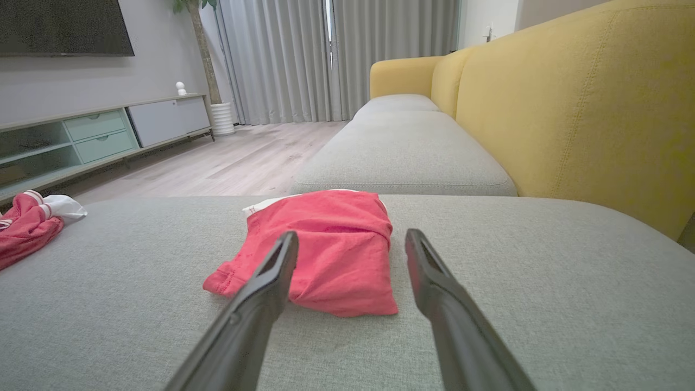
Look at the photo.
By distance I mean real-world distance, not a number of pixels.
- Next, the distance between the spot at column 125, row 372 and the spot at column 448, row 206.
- About 16.1in
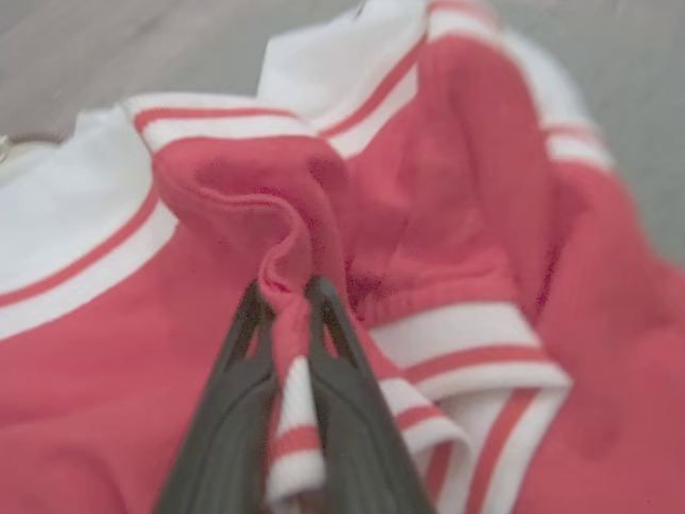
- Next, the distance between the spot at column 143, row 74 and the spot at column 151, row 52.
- About 2.7in
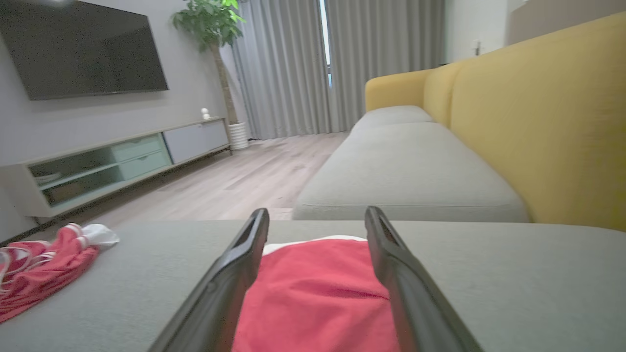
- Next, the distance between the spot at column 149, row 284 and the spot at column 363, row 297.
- About 12.4in
